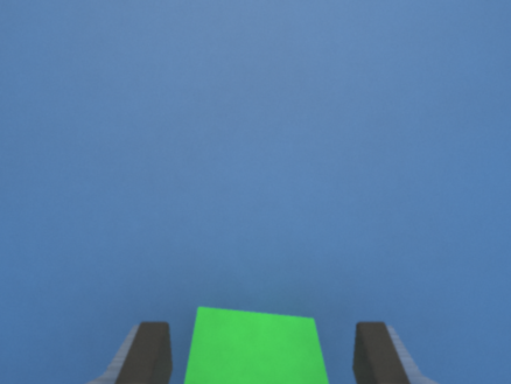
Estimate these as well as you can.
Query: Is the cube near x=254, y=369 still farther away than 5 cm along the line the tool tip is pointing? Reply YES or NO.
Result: NO.
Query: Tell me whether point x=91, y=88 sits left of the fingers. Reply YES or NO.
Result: YES.
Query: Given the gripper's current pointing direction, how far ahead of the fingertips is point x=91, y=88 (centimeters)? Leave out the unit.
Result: 5.4
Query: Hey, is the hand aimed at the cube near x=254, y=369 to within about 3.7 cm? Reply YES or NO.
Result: YES.
